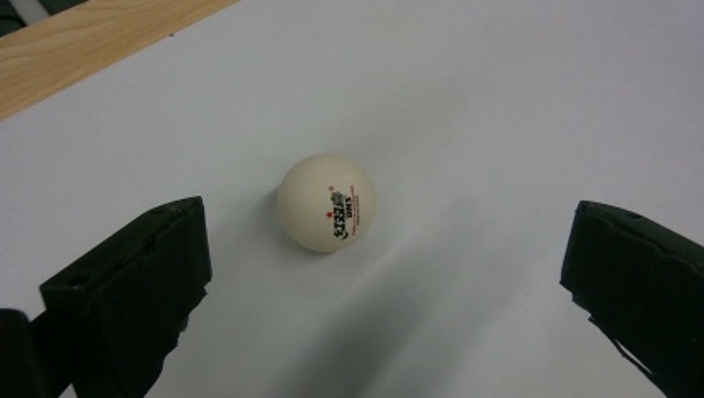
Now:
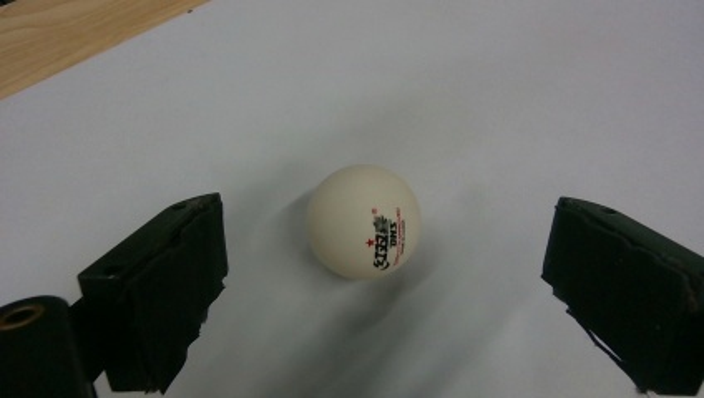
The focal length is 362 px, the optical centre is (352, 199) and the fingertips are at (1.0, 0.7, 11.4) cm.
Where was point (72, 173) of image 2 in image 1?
[68, 183]
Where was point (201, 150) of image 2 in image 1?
[188, 158]
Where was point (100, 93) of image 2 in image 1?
[92, 110]
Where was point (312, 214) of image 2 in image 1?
[281, 199]
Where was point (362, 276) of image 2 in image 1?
[328, 246]
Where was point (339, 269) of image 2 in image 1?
[307, 243]
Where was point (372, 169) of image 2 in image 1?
[330, 157]
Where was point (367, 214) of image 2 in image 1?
[326, 192]
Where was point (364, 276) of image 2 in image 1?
[329, 246]
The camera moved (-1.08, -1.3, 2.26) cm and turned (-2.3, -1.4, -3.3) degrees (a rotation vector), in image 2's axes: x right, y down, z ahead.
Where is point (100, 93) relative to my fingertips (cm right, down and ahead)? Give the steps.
In image 1: (92, 110)
Lens distortion: small, but there's too little parallax to triangulate reliably
Depth ≈ 17.1 cm
Right of the camera = (x − centre x) × depth / focal length = (100 − 352) × 17.1 / 362 = -11.9 cm
Down from the camera = (y − centre y) × depth / focal length = (93 − 199) × 17.1 / 362 = -5.0 cm
Offset = (right, down, depth) − fingertips = (-11.9, -5.0, 17.1) − (1.0, 0.7, 11.4) = (-12.9, -5.7, 5.7) cm
Between the fingers? no
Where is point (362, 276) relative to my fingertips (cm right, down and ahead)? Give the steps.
In image 1: (328, 246)
Lens distortion: small
Without the rotation = (328, 246) rotated by (2.3, 1.4, 3.3) degrees = (335, 230)
Disparity in y = 230 − 276 = -46 px
Pixels from centre = 230 − 199 = 31 px
Depth = (focal length × move down − pixels from centre × move ahead) / disparity = (362 × (-1.3) − 31 × 2.26) / (-46) = (-470.6 − 70.06) / (-46) = -540.66 / (-46) = 11.8 cm
Right of the camera = (x − centre x) × depth / focal length = (362 − 352) × 11.8 / 362 = 0.3 cm
Down from the camera = (y − centre y) × depth / focal length = (276 − 199) × 11.8 / 362 = 2.5 cm
Offset = (right, down, depth) − fingertips = (0.3, 2.5, 11.8) − (1.0, 0.7, 11.4) = (-0.7, 1.8, 0.4) cm
Between the fingers? no
